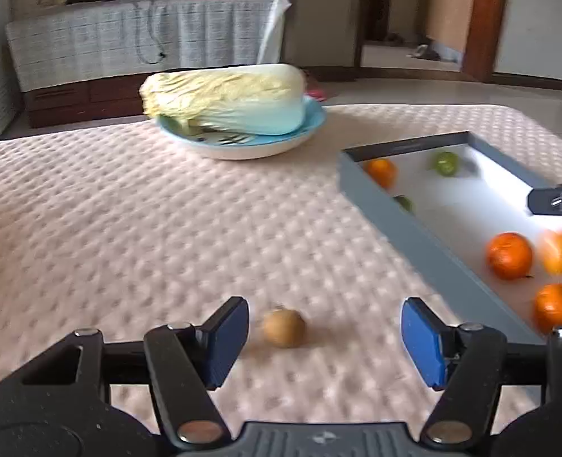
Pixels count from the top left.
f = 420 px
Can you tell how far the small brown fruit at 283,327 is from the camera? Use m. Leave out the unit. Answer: 0.250
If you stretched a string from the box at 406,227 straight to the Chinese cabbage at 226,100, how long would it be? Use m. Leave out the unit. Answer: 0.256
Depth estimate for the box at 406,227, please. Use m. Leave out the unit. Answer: 0.311
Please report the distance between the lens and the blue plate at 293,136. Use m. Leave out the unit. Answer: 0.443
